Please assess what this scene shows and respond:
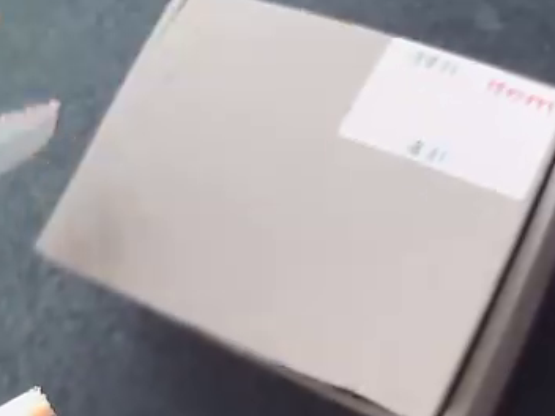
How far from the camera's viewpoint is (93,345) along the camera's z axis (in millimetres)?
409

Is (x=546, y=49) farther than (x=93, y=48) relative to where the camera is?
No

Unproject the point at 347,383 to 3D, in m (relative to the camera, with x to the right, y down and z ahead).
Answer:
(0.022, 0.055, 0.266)

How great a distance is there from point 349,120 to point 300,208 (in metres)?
0.036

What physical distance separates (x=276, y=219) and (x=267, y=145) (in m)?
0.029

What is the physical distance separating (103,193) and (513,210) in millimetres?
153

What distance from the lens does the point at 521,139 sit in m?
0.278

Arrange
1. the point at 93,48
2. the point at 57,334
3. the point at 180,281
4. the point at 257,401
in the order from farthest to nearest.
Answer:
the point at 93,48 → the point at 57,334 → the point at 257,401 → the point at 180,281

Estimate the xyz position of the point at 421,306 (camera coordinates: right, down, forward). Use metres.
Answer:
(0.045, 0.031, 0.267)

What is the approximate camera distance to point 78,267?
1.048ft

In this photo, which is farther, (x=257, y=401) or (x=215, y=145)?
(x=257, y=401)

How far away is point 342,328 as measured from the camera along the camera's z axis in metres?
0.273

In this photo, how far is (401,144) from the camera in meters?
0.290

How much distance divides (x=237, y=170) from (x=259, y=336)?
6.1 cm

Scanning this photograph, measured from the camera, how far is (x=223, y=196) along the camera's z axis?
1.002 ft

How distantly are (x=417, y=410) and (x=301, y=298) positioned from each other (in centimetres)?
5.3

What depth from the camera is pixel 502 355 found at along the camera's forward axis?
11.34 inches

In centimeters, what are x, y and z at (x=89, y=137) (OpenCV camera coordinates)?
(-10.1, -3.9, 45.1)

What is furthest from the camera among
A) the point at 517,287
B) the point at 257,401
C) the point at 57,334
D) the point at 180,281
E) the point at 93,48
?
the point at 93,48

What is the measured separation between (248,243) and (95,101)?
7.83 inches

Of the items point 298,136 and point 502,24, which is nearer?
point 298,136

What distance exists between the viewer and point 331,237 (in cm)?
28.5

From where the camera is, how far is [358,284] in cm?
27.6
